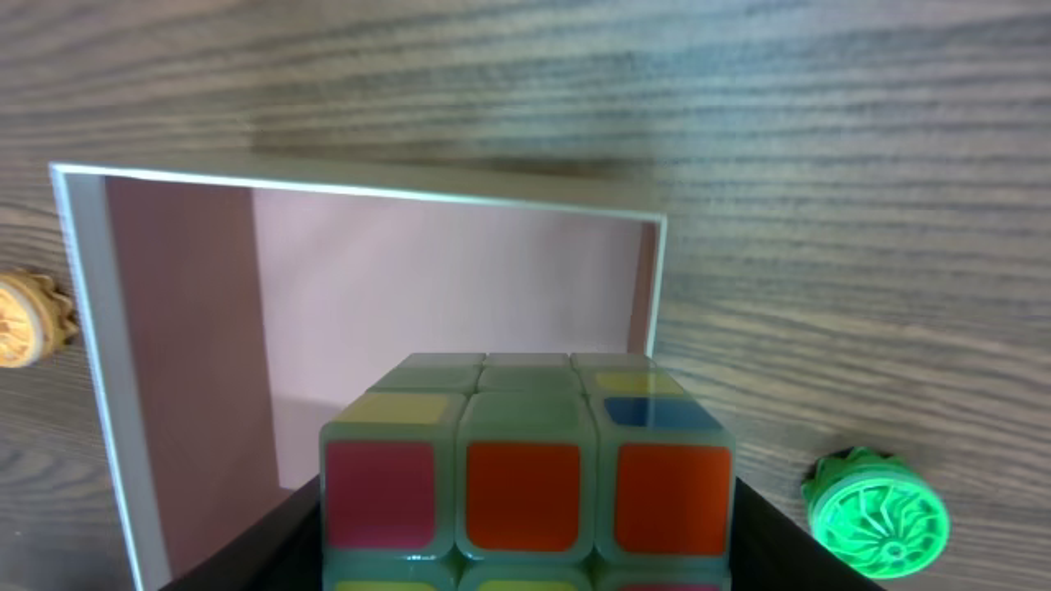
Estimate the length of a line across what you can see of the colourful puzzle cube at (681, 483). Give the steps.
Actual size: about 1.8 cm
Edges: (598, 483), (733, 483)
Apparent size = 733 - 598 = 135 px
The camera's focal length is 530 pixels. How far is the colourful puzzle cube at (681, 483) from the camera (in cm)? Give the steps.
Depth = focal length * actual size / apparent size = 530 * 1.8 / 135 = 7.1 cm
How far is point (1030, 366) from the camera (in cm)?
21.5
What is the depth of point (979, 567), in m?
0.243
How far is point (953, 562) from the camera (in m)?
0.244
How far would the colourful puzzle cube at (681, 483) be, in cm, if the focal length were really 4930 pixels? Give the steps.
Depth = focal length * actual size / apparent size = 4930 * 1.8 / 135 = 65.7 cm
